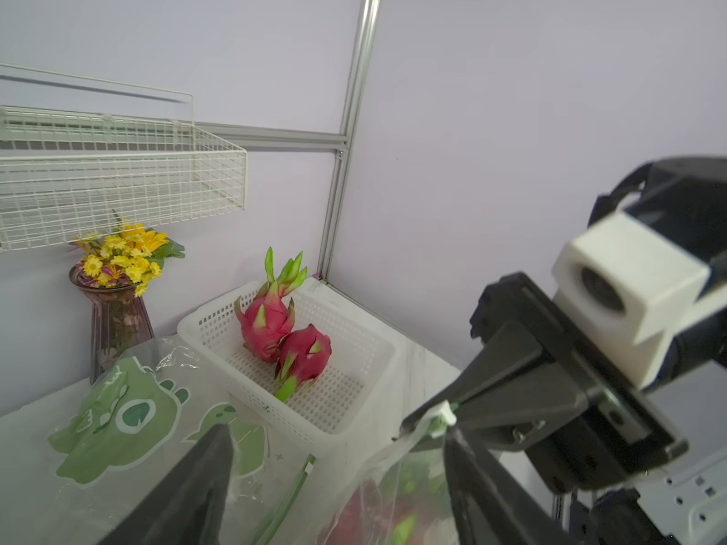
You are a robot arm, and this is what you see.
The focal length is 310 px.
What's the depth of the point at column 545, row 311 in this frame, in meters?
0.176 m

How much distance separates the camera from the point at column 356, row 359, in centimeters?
65.3 cm

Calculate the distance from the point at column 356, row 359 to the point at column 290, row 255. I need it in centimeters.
35.8 cm

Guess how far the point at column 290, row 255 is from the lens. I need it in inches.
33.9 in

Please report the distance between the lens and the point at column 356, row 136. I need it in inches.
32.5 in

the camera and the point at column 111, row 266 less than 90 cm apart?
yep

